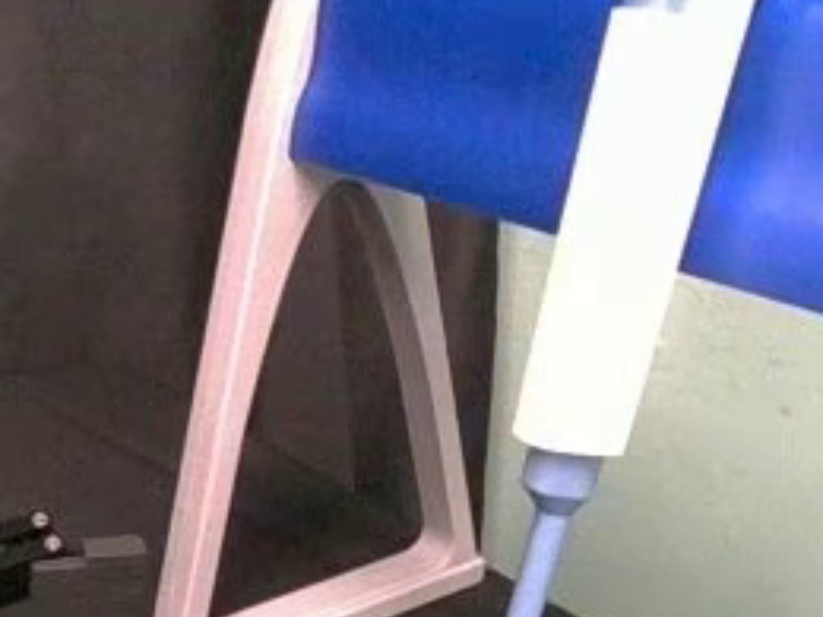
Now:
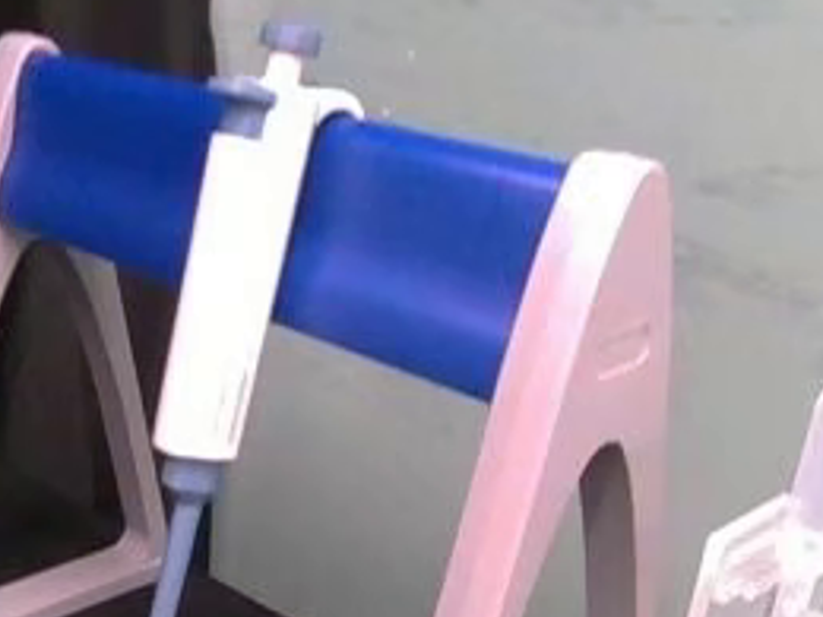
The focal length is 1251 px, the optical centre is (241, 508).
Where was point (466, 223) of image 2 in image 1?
out of view
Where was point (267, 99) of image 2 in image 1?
out of view
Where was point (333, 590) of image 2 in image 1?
[632, 592]
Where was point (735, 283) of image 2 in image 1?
out of view
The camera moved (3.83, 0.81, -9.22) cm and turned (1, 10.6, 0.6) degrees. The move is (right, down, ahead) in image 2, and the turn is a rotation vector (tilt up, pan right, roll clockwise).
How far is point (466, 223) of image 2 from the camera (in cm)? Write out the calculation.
Same point in image 1: out of view, so can't triangulate
Depth by eye ~ 35.9 cm
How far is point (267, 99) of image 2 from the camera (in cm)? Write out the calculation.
Same point in image 1: out of view, so can't triangulate
Depth by eye ~ 37.2 cm
